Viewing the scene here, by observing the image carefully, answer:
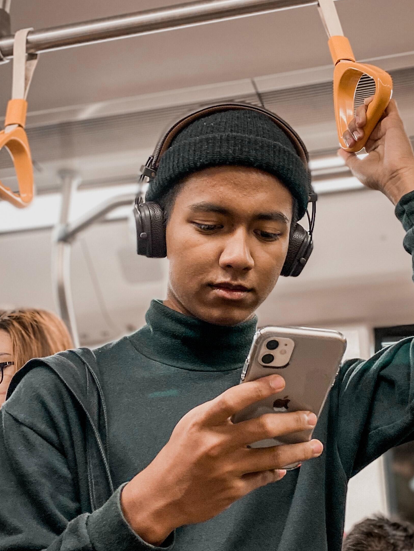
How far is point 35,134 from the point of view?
2.98 meters

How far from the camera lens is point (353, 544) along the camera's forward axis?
2205 mm

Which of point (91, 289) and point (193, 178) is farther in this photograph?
point (91, 289)

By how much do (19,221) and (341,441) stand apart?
8.98 ft

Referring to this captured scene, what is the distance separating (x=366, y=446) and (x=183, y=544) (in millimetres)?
329

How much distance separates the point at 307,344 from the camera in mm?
940

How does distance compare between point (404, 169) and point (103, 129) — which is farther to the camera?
point (103, 129)

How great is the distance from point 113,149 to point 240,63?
2.30ft

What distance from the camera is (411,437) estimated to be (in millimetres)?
1320

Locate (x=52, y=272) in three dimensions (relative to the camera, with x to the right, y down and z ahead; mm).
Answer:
(-600, -10, 3352)

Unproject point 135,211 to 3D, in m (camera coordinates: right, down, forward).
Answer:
(-0.12, -0.11, 1.44)

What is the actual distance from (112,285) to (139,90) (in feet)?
4.93

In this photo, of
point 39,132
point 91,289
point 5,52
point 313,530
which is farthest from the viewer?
point 91,289

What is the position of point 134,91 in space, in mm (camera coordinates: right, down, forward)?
(-232, -587, 2729)

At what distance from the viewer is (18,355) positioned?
88.5 inches

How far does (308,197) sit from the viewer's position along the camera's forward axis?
1.41 meters

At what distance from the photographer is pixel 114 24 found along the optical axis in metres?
1.80

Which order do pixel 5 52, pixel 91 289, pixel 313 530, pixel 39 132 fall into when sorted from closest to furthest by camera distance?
pixel 313 530
pixel 5 52
pixel 39 132
pixel 91 289

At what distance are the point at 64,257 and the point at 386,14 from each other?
4.44 ft

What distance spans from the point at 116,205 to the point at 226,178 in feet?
5.50

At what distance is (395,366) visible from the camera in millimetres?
1313

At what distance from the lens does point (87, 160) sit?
10.4ft

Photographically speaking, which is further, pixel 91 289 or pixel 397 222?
pixel 91 289
